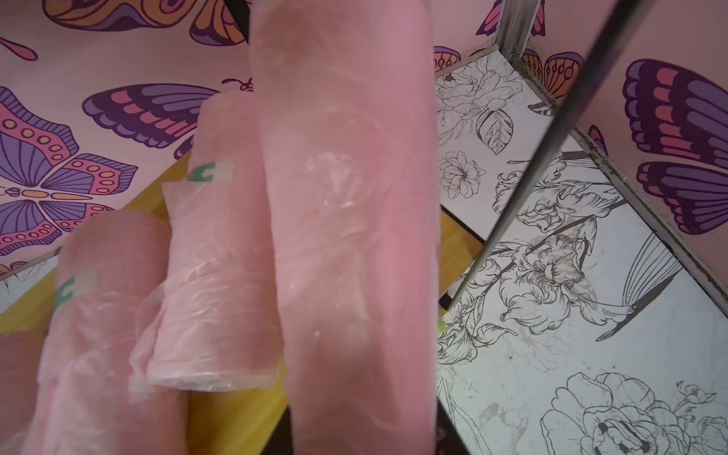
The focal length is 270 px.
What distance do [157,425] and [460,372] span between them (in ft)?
0.817

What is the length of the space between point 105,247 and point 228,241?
0.238 feet

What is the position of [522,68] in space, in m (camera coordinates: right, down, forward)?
(0.257, -0.241, 0.436)

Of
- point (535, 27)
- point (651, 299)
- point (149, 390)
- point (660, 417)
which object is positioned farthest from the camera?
point (535, 27)

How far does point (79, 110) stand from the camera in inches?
12.51

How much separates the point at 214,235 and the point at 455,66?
44.4cm

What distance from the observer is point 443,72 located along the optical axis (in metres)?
0.424

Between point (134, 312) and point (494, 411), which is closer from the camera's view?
point (134, 312)

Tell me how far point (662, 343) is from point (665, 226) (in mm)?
142

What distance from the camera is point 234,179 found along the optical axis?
0.131 metres

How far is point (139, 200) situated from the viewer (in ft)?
0.625

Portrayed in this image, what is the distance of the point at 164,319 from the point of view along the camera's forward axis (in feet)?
0.351

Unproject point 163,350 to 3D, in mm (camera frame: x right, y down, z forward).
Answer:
(-75, 43, 100)

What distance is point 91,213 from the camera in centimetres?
43.7

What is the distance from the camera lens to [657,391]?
0.237 metres

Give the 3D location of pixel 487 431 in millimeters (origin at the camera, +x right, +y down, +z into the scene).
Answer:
(114, 175, 252)

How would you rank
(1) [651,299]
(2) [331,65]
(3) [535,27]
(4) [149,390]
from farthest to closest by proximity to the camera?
(3) [535,27]
(1) [651,299]
(4) [149,390]
(2) [331,65]

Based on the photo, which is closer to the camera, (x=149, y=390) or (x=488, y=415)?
(x=149, y=390)

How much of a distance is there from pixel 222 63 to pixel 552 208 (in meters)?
0.424

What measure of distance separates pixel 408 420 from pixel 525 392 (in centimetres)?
26.6

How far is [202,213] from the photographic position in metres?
0.124

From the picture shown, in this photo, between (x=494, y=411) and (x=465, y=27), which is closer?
(x=494, y=411)

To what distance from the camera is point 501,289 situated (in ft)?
0.952
